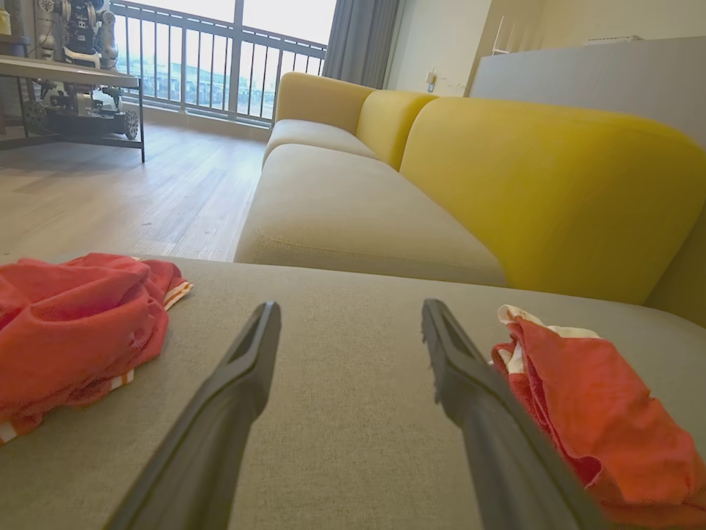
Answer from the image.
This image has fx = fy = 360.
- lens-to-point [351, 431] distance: 26 centimetres.
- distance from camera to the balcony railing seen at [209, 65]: 348 centimetres.
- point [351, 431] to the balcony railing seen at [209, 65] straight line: 405 centimetres.
